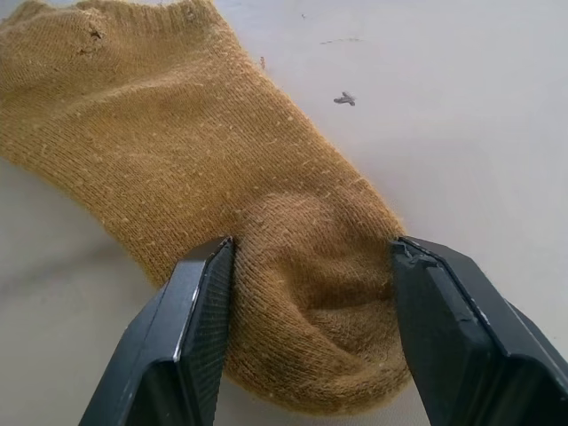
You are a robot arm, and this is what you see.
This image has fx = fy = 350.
> how far between the spot at (119,126) and the spot at (145,85)
[metres] Just the number.
0.018
> the spot at (191,280) vs the spot at (145,85), which is further away
spot at (145,85)
> Is it more than 0.04 meters from the camera to the spot at (234,150)?
Yes
